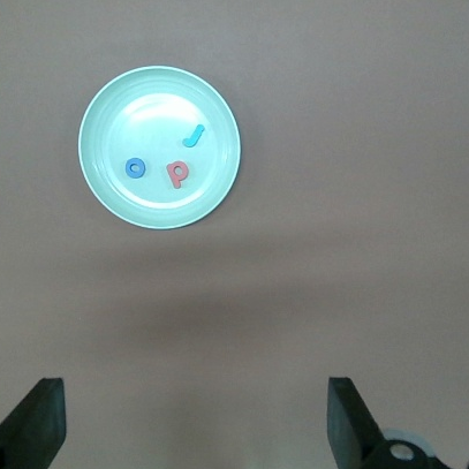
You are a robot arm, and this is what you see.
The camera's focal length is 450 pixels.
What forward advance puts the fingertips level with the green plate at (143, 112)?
I'd say 40.7 centimeters.
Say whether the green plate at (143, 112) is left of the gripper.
yes
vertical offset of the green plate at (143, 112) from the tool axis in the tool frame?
It's 16.0 centimeters up.
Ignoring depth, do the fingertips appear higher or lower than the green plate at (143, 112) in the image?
In the image, the fingertips appear lower than the green plate at (143, 112).
